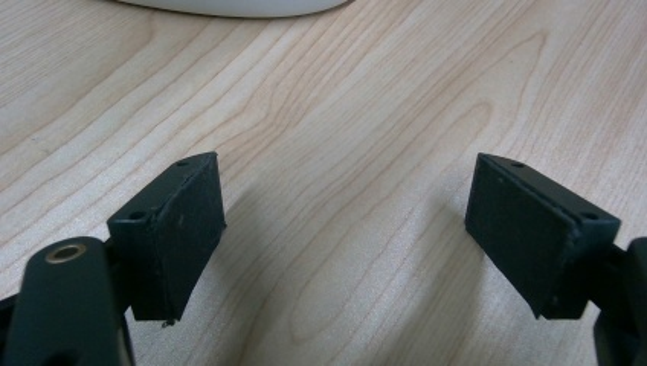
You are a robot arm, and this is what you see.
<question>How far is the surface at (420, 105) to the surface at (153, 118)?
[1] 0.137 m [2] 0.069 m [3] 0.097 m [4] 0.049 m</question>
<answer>3</answer>
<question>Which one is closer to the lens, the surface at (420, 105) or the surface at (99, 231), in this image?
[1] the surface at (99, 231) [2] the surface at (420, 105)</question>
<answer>1</answer>
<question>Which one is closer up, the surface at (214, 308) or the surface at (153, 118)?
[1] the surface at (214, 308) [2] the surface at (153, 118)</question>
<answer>1</answer>
